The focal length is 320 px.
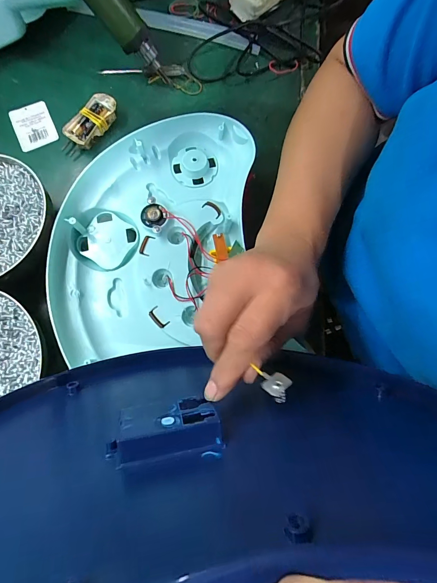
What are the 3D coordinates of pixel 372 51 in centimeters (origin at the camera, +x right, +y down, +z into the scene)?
(12.6, -19.9, 25.6)

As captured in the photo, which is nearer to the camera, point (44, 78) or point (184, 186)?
point (184, 186)

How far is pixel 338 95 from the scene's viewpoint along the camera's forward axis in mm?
283

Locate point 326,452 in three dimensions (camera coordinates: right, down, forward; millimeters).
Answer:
(59, 88, 187)

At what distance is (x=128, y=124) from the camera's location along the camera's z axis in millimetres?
411

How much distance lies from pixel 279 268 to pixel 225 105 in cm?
32.2

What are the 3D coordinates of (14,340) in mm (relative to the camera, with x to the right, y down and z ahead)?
(-192, 44, 289)

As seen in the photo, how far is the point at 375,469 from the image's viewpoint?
0.560 feet

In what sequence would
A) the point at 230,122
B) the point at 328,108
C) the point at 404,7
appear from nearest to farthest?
the point at 404,7, the point at 328,108, the point at 230,122

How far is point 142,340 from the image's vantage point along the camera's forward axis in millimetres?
319

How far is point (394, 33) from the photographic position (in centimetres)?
23.5

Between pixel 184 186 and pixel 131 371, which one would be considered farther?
pixel 184 186

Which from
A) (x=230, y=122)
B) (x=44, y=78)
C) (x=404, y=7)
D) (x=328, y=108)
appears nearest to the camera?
(x=404, y=7)

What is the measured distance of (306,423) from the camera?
0.21 m

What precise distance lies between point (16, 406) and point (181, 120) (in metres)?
0.32

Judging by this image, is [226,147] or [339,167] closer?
[339,167]

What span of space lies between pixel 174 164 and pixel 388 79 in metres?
0.22

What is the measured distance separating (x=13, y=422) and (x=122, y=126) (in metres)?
0.37

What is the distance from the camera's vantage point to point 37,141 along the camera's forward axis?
0.40 meters

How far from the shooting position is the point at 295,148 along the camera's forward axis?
299mm

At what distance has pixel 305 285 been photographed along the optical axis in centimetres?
21.3

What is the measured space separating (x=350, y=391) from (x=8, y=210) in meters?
0.36

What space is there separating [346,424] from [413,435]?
0.04 metres
